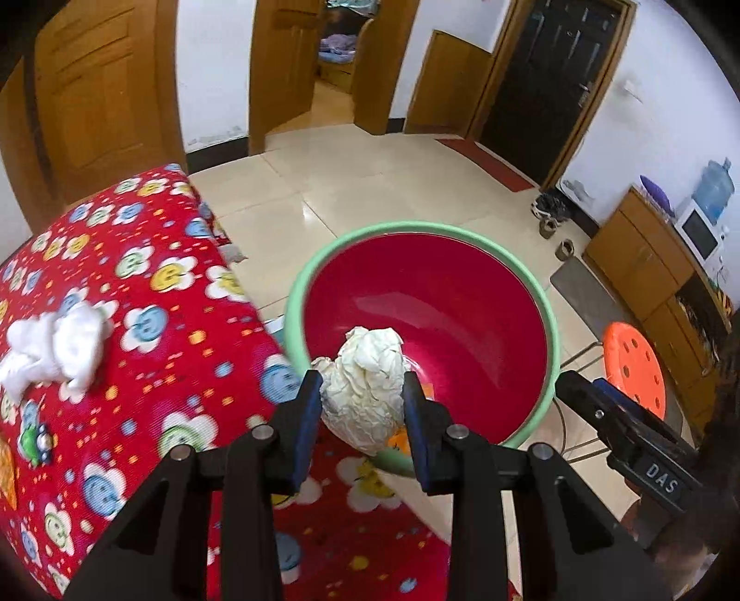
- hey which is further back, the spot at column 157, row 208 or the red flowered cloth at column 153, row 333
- the spot at column 157, row 208
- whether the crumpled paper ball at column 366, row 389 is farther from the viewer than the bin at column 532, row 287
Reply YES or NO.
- NO
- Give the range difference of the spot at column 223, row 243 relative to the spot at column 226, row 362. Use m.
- 0.272 m
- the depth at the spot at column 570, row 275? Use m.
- 1.222 m
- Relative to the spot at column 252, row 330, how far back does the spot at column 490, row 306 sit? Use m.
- 0.136 m
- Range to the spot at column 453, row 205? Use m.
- 1.353 m
